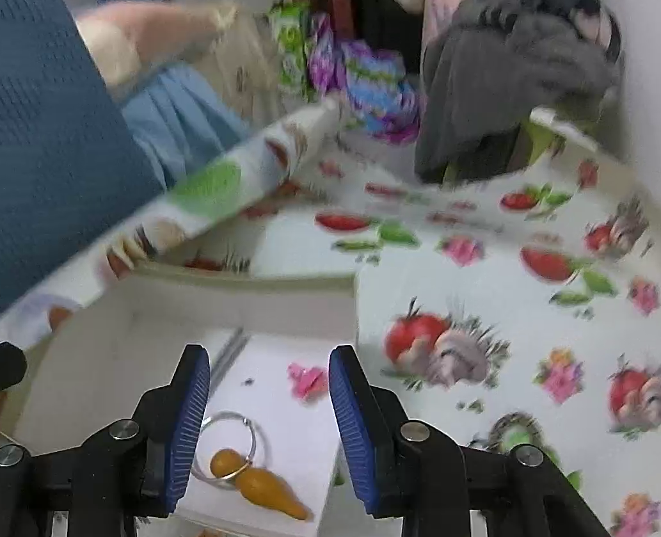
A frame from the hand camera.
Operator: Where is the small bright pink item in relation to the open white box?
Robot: The small bright pink item is inside the open white box.
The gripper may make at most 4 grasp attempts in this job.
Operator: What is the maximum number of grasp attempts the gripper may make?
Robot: The gripper may make at most 4 grasp attempts.
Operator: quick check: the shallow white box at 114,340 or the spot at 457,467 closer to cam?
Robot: spot at 457,467
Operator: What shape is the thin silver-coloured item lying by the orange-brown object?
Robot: A round ring
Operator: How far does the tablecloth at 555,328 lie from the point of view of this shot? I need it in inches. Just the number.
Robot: 13.6
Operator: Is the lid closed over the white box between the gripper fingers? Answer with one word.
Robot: No
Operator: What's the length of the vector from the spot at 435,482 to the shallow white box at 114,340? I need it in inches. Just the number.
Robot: 14.5
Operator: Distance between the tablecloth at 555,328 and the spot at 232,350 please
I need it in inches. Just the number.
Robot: 12.6
